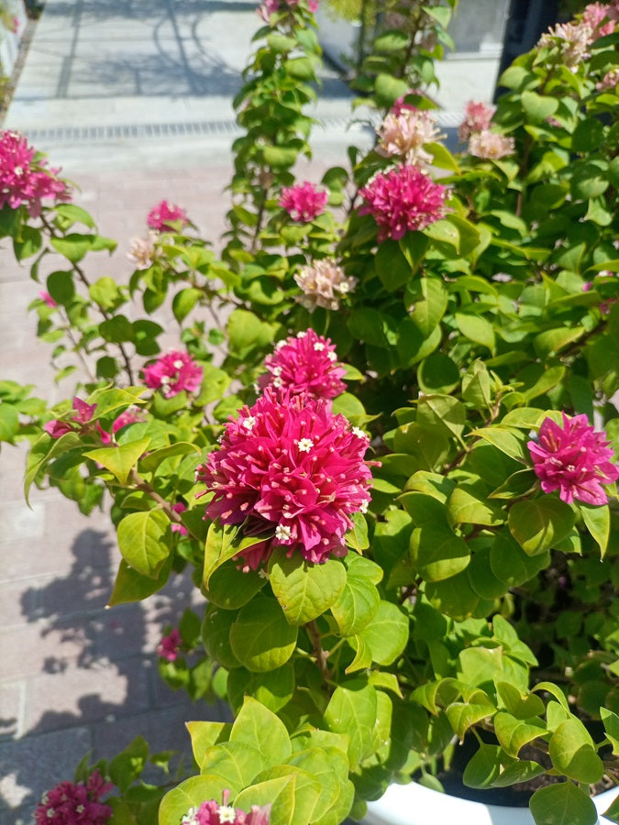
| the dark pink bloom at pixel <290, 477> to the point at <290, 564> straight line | 2.0 inches. |
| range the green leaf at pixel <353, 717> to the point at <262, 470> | 7.4 inches. |
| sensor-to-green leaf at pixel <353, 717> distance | 23.1 inches. |
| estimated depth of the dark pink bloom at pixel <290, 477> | 20.1 inches. |
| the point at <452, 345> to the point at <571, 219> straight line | 6.7 inches. |
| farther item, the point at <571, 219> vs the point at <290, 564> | The point at <571, 219>. |
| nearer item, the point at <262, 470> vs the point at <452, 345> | The point at <262, 470>. |
